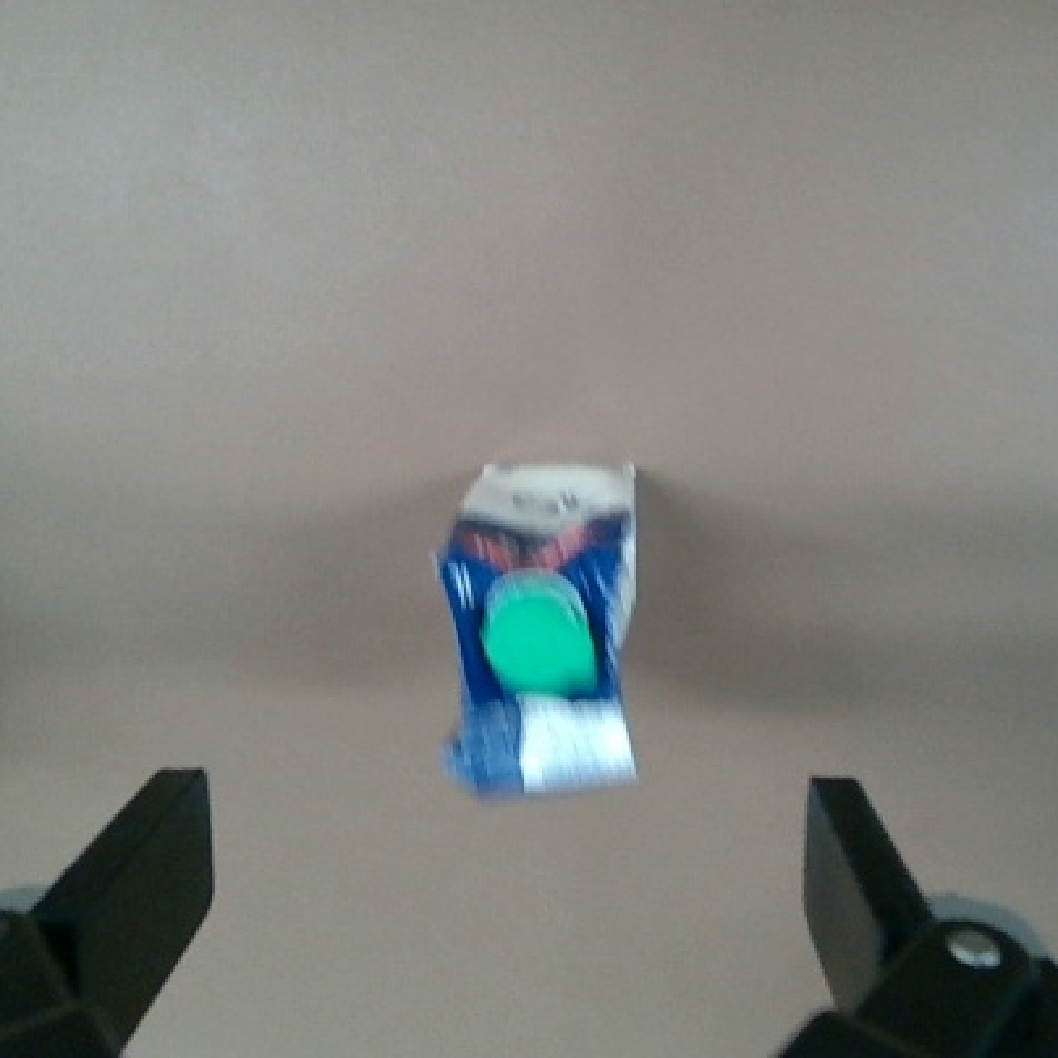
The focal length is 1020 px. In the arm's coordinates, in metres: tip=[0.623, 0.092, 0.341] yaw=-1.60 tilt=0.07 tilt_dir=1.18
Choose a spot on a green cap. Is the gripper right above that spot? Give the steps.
Green cap: at (540, 650)
Where the gripper would land: (575, 587)
Offset right in the image ≈ -0.010 m
Offset up in the image ≈ -0.019 m
Image right, in the arm's axes = (cos(yaw), sin(yaw)) = (cos(-1.60), sin(-1.60)) = (-0.029, -1.000)
Image up, in the arm's axes = (-sin(yaw), cos(yaw)) = (1.000, -0.029)
Move = offset right × image right + offset up × image up = -0.010 × (-0.029, -1.000) + (-0.019) × (1.000, -0.029) = (-0.019, 0.011) m
New position = tip + move = (0.623, 0.092) + (-0.019, 0.011) = (0.604, 0.103) m
Distance to move = √((-0.019)² + 0.011²) = 0.022 m
Lined up (within 0.02 m)? 0.022 ≥ 0.02, so no
